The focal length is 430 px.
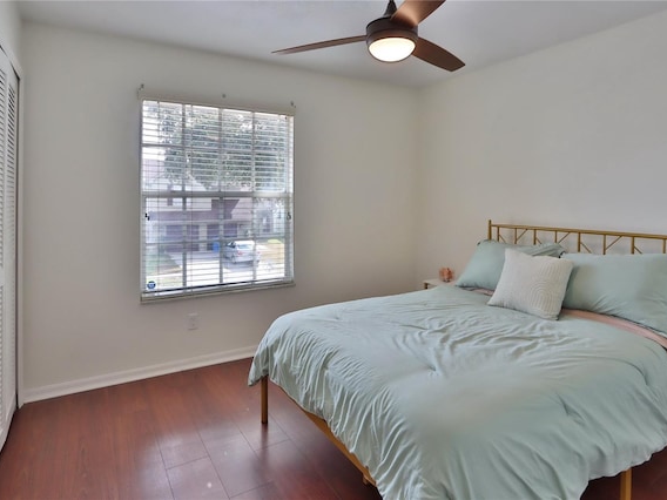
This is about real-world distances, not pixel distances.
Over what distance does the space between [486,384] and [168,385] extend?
2.32 meters

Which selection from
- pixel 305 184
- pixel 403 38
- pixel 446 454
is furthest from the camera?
pixel 305 184

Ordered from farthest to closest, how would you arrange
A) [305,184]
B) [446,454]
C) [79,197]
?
[305,184], [79,197], [446,454]

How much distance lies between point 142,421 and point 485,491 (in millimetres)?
2043

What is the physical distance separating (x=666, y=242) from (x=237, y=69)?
3.17 meters

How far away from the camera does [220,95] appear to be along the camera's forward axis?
326 cm

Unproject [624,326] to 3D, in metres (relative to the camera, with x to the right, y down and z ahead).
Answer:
(1.49, 0.39, 2.18)

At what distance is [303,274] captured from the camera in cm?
378

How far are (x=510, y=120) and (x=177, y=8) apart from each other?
2547mm

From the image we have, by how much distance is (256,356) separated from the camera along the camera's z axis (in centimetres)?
241

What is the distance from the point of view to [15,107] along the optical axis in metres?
2.50

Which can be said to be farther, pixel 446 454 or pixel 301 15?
pixel 301 15

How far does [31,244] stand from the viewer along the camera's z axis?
273 centimetres

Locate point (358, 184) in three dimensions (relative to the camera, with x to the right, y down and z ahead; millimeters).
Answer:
(238, -615, 4008)

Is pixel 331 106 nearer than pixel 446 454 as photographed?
No

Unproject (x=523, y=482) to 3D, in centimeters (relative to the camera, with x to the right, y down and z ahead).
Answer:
(57, 70, 127)

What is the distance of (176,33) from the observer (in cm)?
286

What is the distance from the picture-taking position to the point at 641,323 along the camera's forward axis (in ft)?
7.08

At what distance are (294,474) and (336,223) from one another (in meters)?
2.31

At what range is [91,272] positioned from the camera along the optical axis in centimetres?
294

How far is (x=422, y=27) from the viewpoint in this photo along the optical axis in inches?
107

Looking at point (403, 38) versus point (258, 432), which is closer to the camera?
point (403, 38)

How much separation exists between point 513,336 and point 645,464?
939mm
